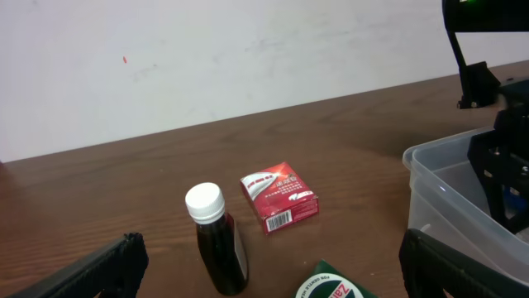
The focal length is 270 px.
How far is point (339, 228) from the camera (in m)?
0.308
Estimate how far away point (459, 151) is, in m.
0.266
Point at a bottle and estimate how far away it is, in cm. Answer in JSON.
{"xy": [221, 247], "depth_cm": 23.1}
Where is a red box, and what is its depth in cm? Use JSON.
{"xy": [282, 198], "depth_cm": 31.6}
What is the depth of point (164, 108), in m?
0.589
